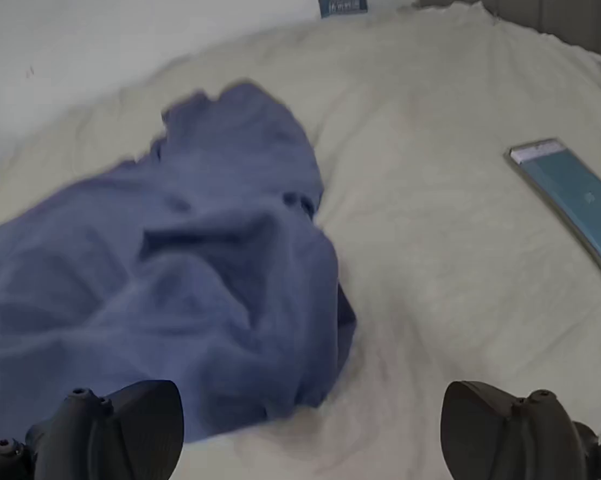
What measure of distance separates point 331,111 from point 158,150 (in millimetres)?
217

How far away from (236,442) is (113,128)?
1.946 ft

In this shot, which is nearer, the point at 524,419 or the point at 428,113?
the point at 524,419

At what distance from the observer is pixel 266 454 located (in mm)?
137

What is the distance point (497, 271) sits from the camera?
171mm

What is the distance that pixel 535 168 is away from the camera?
214 millimetres

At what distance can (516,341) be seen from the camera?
140mm

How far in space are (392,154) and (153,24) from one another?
3.642ft

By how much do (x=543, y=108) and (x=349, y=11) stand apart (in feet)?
3.171

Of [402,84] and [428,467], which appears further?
[402,84]

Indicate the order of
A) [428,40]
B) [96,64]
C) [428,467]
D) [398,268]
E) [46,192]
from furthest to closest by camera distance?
[96,64]
[428,40]
[46,192]
[398,268]
[428,467]

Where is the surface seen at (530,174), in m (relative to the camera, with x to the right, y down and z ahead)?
(0.197, -0.057, 0.212)

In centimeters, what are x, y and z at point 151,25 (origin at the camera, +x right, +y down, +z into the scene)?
(-54.7, -77.4, 85.8)

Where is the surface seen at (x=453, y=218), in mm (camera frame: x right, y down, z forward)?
(111, -16, 206)

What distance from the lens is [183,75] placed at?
2.174ft

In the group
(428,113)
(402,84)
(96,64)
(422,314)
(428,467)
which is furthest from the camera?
(96,64)

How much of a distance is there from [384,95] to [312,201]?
18.5 cm

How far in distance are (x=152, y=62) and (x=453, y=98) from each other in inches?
43.24

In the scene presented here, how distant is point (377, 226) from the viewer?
21.5 cm

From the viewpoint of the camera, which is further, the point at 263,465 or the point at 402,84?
the point at 402,84

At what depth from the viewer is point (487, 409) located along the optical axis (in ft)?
0.268

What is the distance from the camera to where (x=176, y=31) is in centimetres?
89.4

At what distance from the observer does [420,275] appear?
0.183 m
